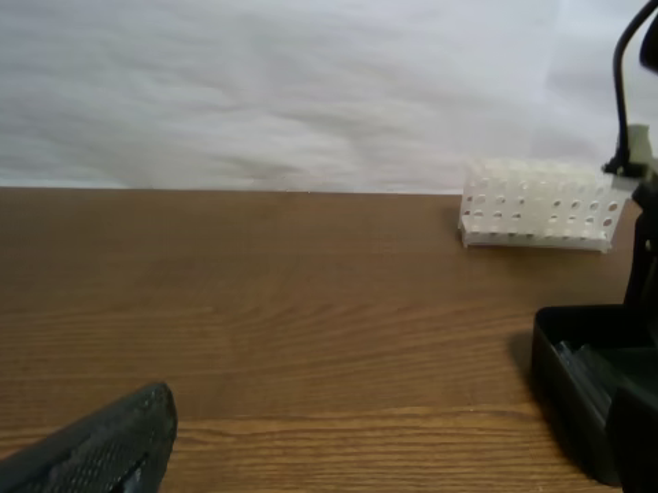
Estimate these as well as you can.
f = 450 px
Prompt: Does the rack at (543,206) appear somewhere other than right of the photo's centre?
Response: no

Prompt: Suppose the image is mirrored across its vertical midline. Is the rack at (543,206) then left or right of centre?
Response: left

